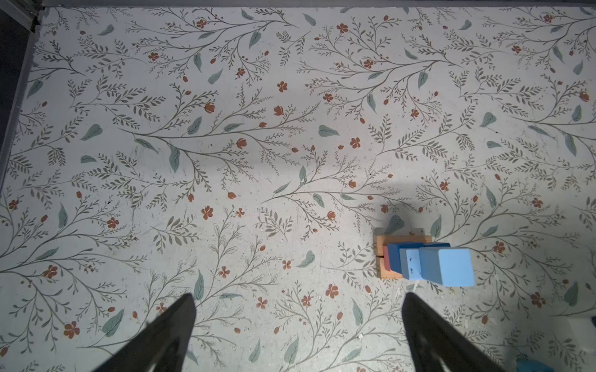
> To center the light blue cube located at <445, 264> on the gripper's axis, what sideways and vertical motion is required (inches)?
It's 5.3in right and 2.2in down.
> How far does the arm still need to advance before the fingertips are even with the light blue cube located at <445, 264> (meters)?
Around 0.076m to go.
